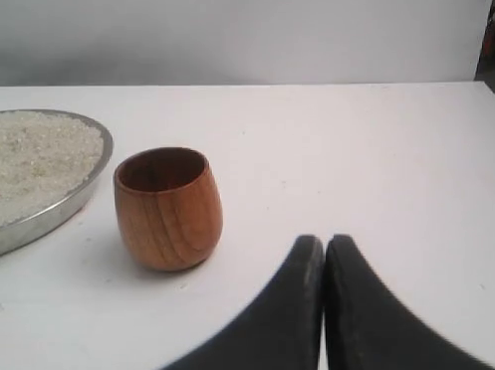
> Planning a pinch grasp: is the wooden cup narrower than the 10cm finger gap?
yes
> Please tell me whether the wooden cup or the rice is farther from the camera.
the rice
